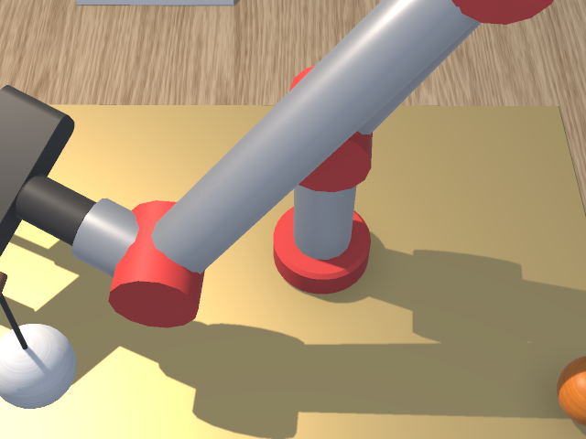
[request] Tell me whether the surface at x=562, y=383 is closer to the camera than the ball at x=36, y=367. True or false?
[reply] False.
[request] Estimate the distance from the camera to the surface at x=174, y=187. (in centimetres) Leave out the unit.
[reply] 97.4
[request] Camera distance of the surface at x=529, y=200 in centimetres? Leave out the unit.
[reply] 96.8
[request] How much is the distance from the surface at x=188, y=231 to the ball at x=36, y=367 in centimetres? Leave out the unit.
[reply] 18.1
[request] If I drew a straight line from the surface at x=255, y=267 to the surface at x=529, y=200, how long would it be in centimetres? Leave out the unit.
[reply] 30.7
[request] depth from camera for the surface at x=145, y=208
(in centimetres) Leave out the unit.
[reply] 75.7
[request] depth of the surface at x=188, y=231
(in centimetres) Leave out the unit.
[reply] 71.2
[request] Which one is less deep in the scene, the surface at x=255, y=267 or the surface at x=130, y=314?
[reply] surface at x=130, y=314
